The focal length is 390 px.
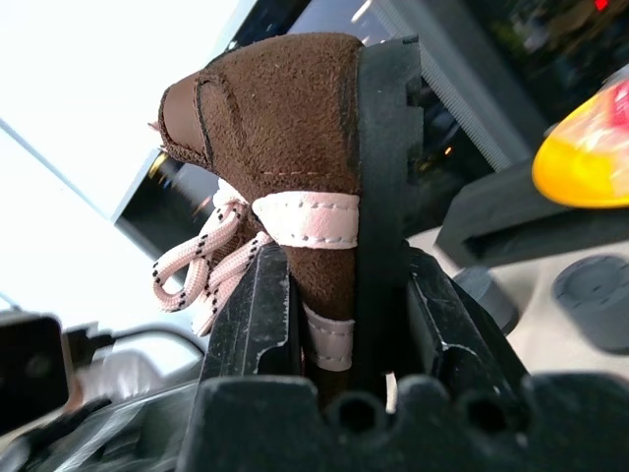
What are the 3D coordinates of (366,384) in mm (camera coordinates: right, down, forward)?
(12, 30, 79)

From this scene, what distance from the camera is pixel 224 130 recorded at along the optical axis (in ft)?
0.24

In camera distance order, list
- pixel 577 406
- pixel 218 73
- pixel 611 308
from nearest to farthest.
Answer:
pixel 577 406 → pixel 218 73 → pixel 611 308

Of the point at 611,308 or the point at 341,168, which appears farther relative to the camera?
the point at 611,308

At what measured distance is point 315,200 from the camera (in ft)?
0.23

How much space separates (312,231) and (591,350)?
35.5 centimetres

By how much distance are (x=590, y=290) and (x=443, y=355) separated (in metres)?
0.34

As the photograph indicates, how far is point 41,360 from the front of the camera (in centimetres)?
15.5

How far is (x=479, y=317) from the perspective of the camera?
68mm

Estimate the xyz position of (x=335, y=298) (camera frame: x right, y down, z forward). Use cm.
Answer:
(0.5, 1.2, 7.4)

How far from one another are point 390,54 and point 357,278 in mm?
42

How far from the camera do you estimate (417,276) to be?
7.5 centimetres

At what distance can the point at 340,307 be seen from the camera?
7.4 centimetres

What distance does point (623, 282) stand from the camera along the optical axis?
30.5 cm

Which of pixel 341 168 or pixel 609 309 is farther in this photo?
pixel 609 309

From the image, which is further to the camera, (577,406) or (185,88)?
(185,88)

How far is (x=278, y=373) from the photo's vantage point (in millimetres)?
60

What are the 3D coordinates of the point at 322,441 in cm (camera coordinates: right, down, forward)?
(0.2, 2.7, 5.0)

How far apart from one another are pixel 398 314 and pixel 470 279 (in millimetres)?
422

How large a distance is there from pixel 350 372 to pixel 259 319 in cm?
2.6

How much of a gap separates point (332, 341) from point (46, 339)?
0.14 metres

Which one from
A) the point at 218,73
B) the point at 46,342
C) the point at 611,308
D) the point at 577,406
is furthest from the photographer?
the point at 611,308

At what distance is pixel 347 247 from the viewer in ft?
0.23
